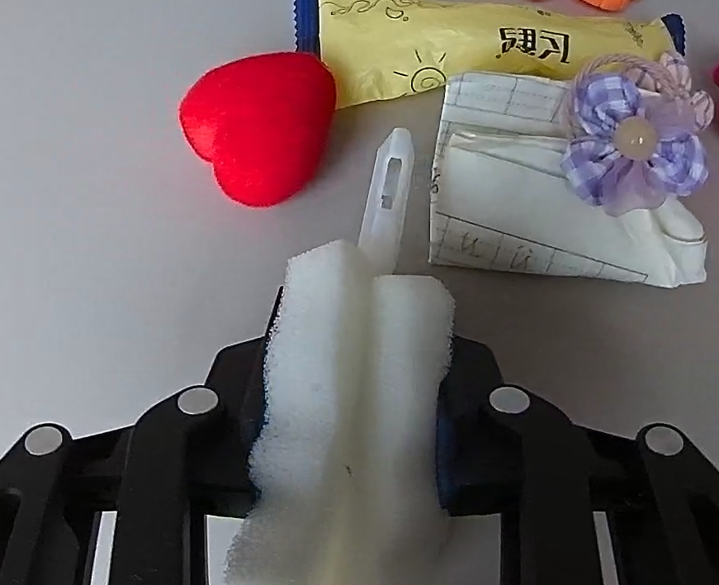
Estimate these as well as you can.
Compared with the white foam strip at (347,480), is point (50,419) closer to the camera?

no

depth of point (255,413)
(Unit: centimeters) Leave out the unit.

8.2

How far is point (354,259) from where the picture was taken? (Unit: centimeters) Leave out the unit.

9.4

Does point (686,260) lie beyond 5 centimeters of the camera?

yes

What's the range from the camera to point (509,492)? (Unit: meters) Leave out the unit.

0.073

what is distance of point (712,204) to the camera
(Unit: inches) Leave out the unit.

5.5

